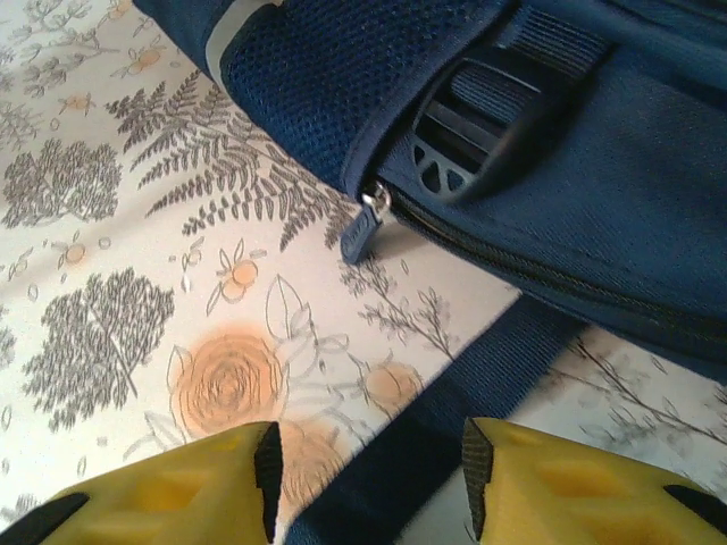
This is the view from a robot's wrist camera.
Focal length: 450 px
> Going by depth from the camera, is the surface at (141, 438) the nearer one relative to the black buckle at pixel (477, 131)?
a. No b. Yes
a
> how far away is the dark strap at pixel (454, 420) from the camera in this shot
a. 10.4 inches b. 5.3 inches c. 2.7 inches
b
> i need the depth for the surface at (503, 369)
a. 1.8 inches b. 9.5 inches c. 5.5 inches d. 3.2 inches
c
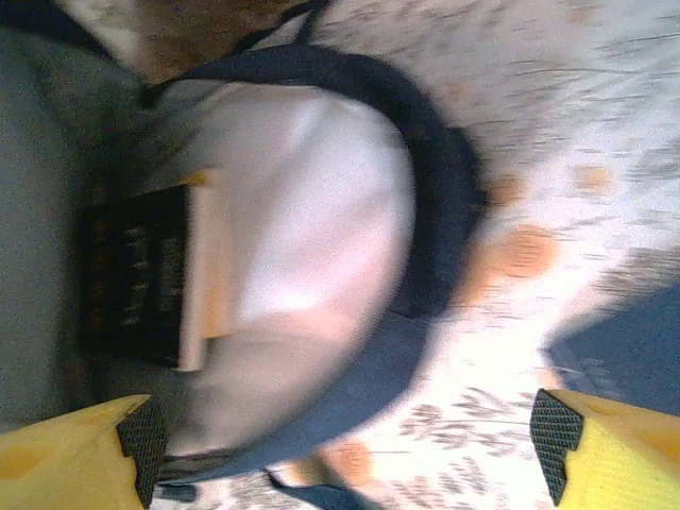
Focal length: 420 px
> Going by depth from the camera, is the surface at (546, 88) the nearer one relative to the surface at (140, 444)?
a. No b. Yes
a
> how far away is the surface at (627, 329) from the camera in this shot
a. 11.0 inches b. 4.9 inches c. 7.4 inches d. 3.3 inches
c
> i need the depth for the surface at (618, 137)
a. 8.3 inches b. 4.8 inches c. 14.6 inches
a
